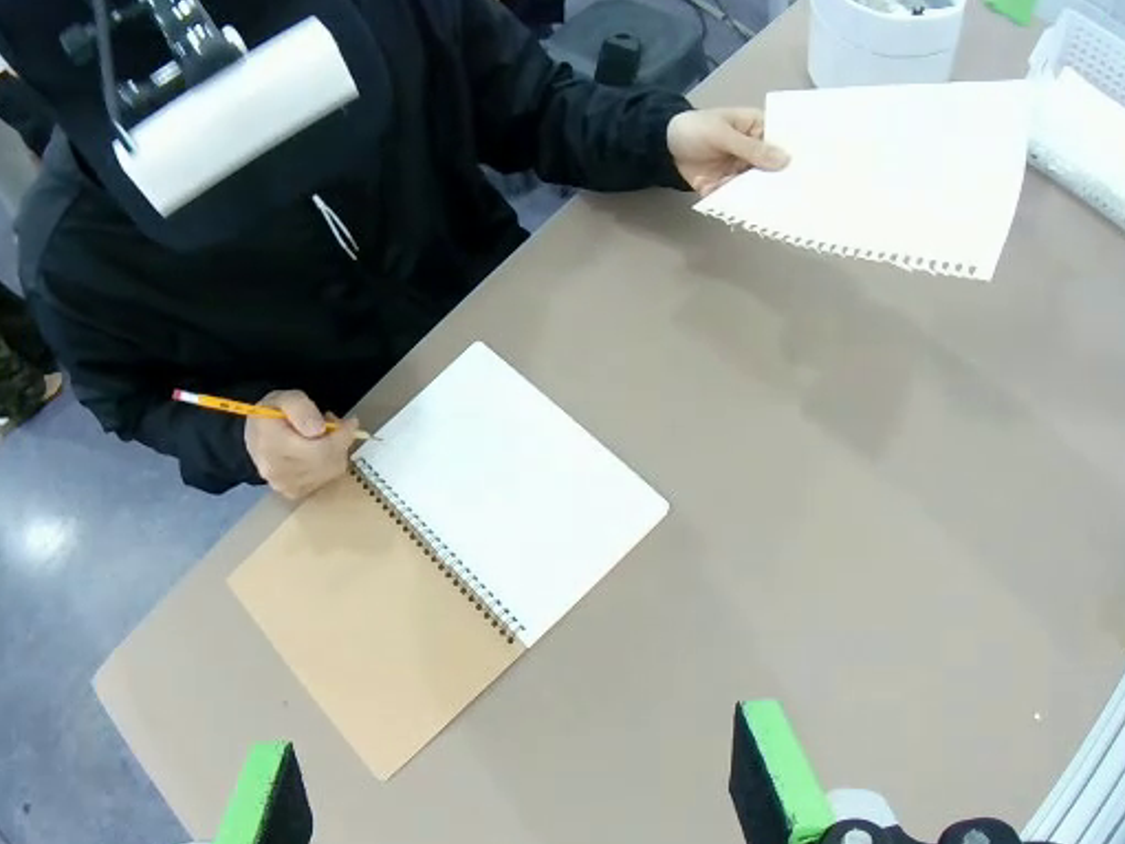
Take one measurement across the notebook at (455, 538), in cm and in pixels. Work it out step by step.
Physical size ≈ 28.0 cm
Edges: (304, 683), (577, 424)
Size in the image = sqrt((577 - 304)^2 + (683 - 424)^2) = 376 px
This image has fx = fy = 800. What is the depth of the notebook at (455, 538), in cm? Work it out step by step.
Depth = focal length * physical size / size in the image = 800 * 28.0 / 376 = 59.6 cm
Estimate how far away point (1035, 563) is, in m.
0.458
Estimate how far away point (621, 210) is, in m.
0.643
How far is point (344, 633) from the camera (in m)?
0.579
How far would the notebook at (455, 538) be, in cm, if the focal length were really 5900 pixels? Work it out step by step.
Depth = focal length * physical size / size in the image = 5900 * 28.0 / 376 = 439.4 cm
